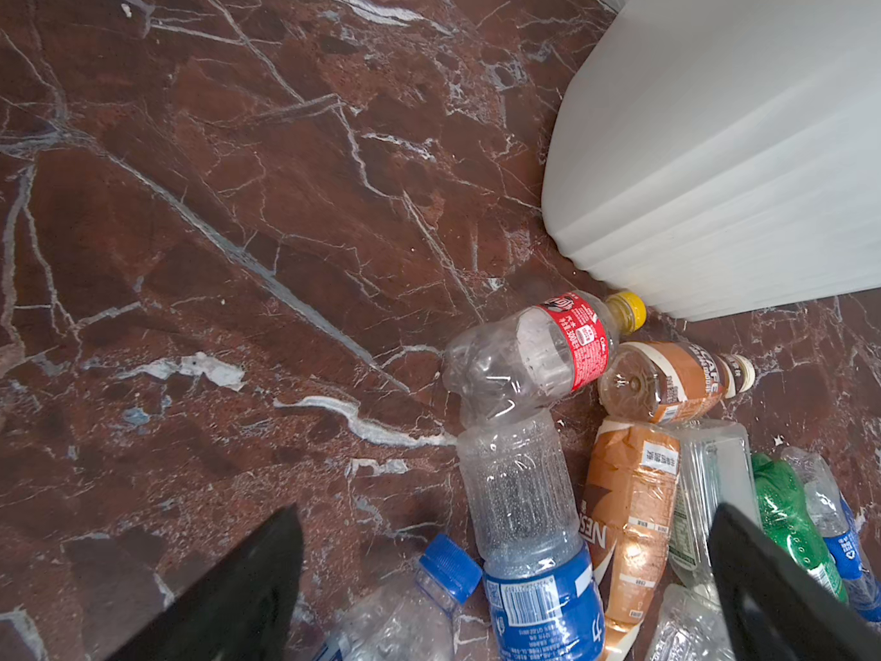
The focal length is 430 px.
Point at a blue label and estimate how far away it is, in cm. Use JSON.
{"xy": [547, 616], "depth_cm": 22.2}
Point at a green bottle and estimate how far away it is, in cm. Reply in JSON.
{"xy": [787, 525], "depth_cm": 32.7}
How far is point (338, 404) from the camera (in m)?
0.260
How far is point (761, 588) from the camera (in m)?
0.075
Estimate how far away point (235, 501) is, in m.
0.226
